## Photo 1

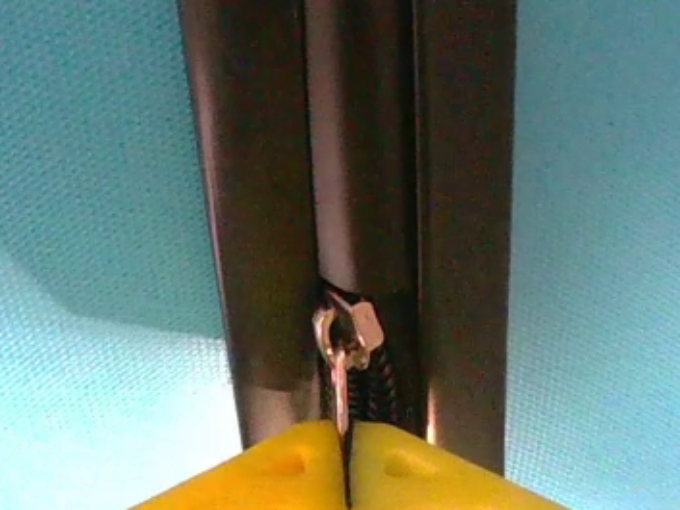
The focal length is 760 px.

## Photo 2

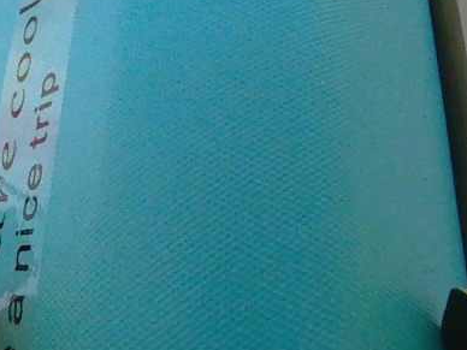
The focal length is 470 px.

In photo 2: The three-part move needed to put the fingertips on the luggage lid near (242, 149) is 1 cm right, 3 cm up and 1 cm forward.
